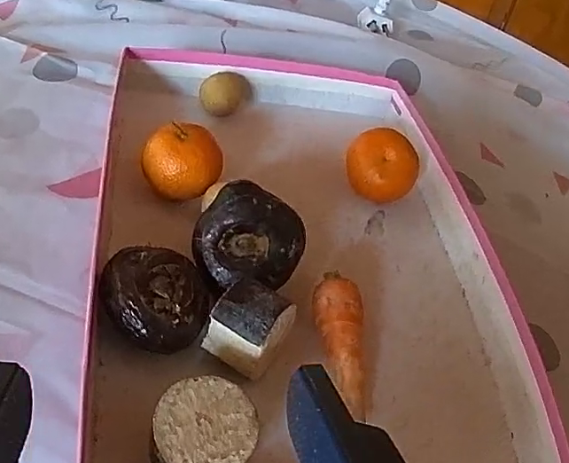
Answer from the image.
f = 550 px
**Quick one: depth of point (424, 345)?
(1) 250 millimeters (2) 117 millimeters (3) 533 millimeters (4) 1136 millimeters**
1

**Tell me whether point (210, 396) is closer to the camera than point (141, 60).
(1) No (2) Yes**
2

**Point (476, 385) is how far from the camera?
(1) 445 millimeters (2) 131 millimeters (3) 71 millimeters (4) 242 millimeters**
4

**Depth of point (216, 266) from the viewer?
(1) 106 millimeters (2) 223 millimeters**
2

**Estimate the camera's range to point (32, 375).
(1) 856 millimeters (2) 188 millimeters (3) 401 millimeters (4) 1828 millimeters**
2

**Estimate the distance that separates point (424, 345) and point (210, 396).
(1) 67 millimeters (2) 212 millimeters (3) 119 millimeters**
3

**Can you tell how far point (122, 446) is from the camera?
(1) 179 millimeters (2) 266 millimeters**
1

